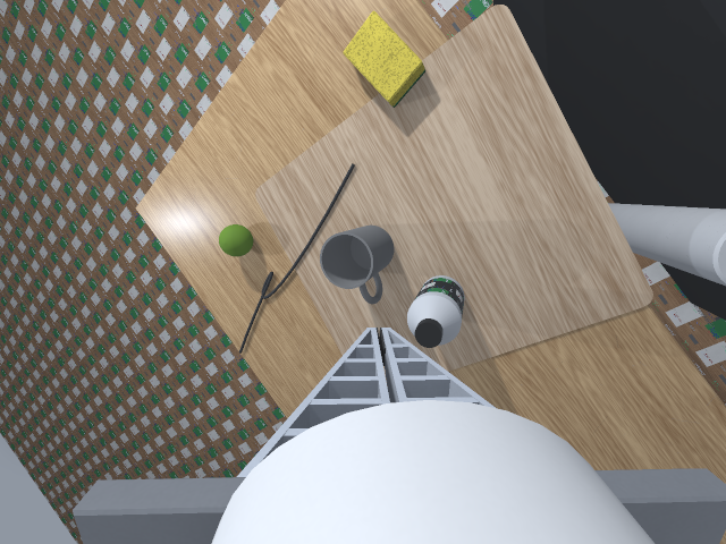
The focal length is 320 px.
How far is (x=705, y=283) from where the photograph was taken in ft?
2.95

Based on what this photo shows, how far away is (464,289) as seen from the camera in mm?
475

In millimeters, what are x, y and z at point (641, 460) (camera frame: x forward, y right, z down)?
(449, 392, 266)

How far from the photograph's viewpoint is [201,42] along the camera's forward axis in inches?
58.39

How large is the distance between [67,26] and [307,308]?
234.5 cm

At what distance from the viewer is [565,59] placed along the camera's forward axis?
0.76 m

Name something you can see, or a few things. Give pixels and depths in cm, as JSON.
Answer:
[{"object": "mug", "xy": [355, 260], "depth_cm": 51.9}, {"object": "sponge", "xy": [385, 59], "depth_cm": 41.3}, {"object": "bottle", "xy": [437, 312], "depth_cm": 36.9}, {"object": "ball", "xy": [236, 240], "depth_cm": 53.6}]

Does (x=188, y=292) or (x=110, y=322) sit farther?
(x=110, y=322)

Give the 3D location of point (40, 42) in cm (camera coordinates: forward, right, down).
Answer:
(181.5, -183.5, -130.6)

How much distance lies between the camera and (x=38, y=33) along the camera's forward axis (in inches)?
71.11

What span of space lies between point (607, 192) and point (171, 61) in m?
1.98

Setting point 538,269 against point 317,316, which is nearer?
point 538,269

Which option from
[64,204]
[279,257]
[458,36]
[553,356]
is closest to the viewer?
[458,36]

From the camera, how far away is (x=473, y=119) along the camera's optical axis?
1.387ft

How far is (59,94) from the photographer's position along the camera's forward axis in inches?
73.01

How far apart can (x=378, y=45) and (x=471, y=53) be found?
11.9 cm

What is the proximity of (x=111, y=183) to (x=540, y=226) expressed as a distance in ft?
7.50

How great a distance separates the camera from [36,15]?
1.78 m
